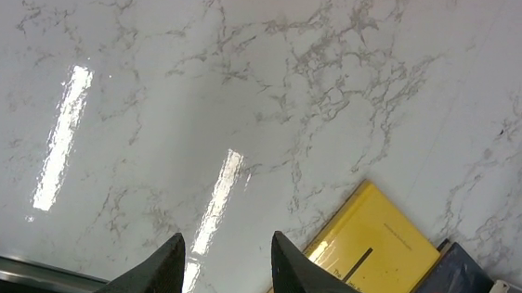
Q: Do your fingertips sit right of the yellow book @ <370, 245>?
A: no
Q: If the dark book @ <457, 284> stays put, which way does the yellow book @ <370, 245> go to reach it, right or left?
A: right
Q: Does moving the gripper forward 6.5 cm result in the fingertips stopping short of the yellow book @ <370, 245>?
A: yes
